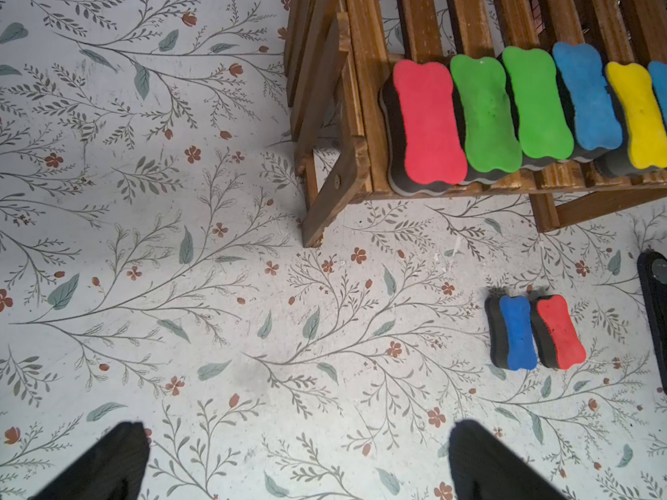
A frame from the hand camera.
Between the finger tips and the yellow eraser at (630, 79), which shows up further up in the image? the yellow eraser at (630, 79)
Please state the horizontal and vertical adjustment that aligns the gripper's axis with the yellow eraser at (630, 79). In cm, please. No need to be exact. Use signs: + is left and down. -22, -9
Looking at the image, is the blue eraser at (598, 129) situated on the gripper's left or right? right
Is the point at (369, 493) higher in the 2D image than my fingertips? no
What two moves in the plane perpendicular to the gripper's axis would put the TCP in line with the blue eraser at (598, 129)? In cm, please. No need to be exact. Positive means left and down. -19, -6
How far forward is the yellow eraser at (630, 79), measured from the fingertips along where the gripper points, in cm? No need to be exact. 17
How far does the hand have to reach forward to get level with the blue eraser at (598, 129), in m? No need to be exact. 0.15
